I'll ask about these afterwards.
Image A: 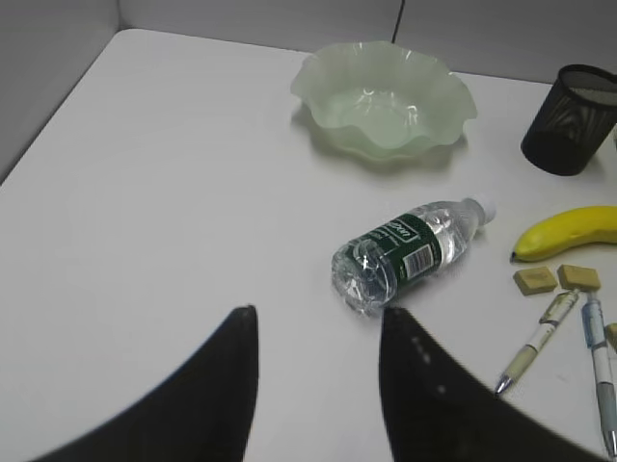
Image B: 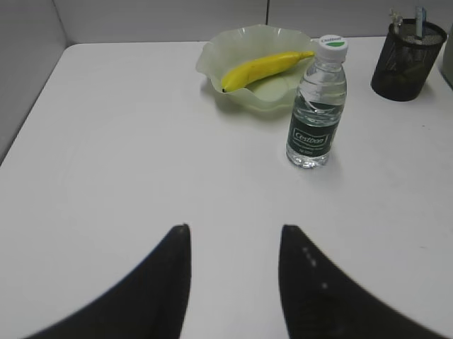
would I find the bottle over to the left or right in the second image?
Right
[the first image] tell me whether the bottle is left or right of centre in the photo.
Right
